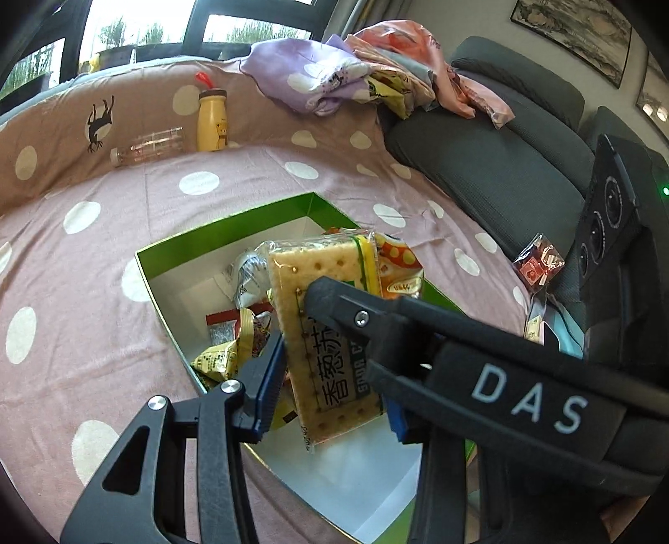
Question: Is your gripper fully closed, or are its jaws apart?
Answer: The jaws are apart, with a packet between them.

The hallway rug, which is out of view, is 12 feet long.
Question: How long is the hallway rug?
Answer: 12 feet

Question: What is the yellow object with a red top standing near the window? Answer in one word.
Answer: Bottle

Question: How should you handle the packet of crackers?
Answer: Grip gently to avoid crushing them.

Question: Give the depth of the grey sofa at [502, 168] relative to the camera.
Answer: 0.566 m

